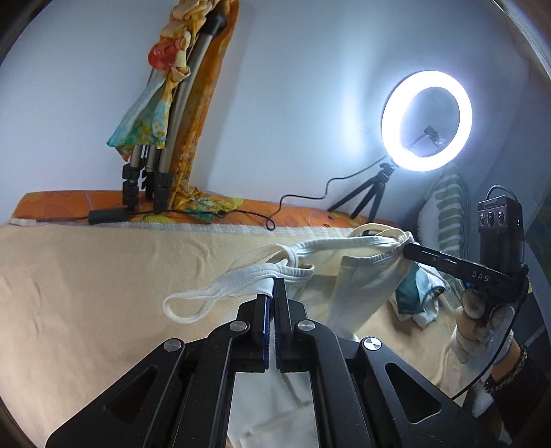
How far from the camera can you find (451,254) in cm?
63.0

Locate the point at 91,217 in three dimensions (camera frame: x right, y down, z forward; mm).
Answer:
(-258, -16, 220)

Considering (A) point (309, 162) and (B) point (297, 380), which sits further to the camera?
(A) point (309, 162)

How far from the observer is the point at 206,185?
1.227ft

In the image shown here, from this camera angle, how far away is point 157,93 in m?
0.17

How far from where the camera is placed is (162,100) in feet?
0.60

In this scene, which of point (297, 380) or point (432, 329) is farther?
point (432, 329)

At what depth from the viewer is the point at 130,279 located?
19.9cm

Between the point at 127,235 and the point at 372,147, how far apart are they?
52.5 cm

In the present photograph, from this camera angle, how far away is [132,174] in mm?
238

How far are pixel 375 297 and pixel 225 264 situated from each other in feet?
0.63

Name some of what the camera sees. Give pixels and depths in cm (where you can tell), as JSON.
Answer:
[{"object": "folded tripod", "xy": [165, 155], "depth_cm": 24.5}, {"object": "beige blanket", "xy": [103, 276], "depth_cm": 18.2}, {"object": "small white sleeveless vest", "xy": [362, 286], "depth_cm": 17.3}, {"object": "lit ring light", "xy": [426, 121]}]

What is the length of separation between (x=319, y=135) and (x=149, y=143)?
307 millimetres

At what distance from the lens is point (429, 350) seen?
28.9 cm

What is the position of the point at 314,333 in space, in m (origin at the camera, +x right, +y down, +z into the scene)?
(0.016, 0.040, 0.072)

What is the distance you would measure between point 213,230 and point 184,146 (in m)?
0.13

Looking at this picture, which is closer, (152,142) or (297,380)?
(297,380)

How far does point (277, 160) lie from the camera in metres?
0.39
